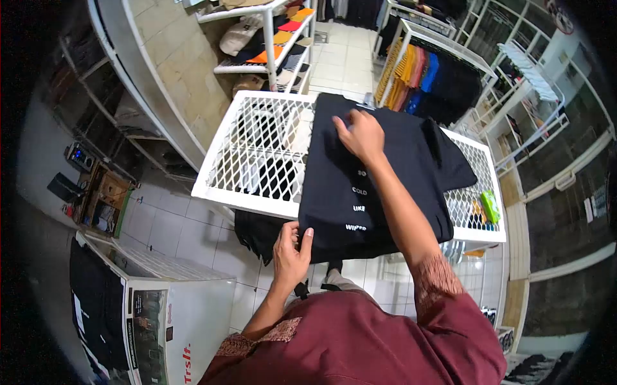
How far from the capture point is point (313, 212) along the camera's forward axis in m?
0.430

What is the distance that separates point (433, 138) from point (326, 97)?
1.155 feet

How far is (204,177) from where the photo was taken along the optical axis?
457mm

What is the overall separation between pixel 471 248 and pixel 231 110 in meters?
1.034

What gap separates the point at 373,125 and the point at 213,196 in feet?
1.353

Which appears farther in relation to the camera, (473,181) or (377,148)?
(473,181)

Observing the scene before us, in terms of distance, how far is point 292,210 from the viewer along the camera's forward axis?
0.446m

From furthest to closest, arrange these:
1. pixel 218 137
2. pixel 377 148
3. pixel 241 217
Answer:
pixel 241 217, pixel 218 137, pixel 377 148

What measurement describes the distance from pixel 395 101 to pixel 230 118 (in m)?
1.690

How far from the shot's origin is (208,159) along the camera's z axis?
475mm

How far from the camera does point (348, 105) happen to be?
553 millimetres

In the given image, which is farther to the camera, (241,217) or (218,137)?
(241,217)

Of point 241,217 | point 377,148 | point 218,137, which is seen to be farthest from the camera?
point 241,217

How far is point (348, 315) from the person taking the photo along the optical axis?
299mm

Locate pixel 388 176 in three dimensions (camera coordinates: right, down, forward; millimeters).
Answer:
(136, -30, 376)

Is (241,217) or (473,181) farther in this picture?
(241,217)

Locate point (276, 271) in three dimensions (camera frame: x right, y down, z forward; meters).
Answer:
(-0.088, 0.165, 0.377)

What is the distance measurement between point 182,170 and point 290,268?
0.973 m

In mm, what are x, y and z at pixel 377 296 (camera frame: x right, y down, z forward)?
(442, 808, 1326)

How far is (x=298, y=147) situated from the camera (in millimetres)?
514

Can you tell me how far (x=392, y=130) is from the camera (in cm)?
56.0

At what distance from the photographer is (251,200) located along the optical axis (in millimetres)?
448

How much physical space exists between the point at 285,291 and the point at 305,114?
47.5cm
